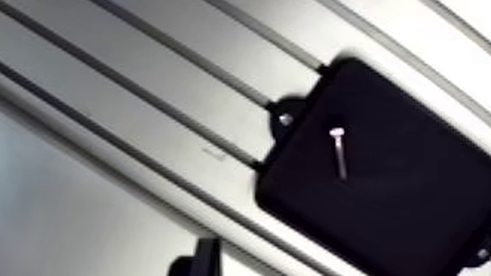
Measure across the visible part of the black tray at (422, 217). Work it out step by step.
Actual size ≈ 15.2 cm
Edges: (333, 252), (425, 105)
Size in the image = √((425 − 333)² + (252 − 105)²) = 173 px
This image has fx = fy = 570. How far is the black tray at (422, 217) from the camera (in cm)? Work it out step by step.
Distance = focal length × actual size / size in the image = 570 × 15.2 / 173 = 50.1 cm
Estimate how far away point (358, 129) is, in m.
0.472
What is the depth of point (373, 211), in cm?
49.4
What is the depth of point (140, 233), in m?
0.504
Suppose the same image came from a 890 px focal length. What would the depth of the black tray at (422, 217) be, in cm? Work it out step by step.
Distance = focal length × actual size / size in the image = 890 × 15.2 / 173 = 78.2 cm
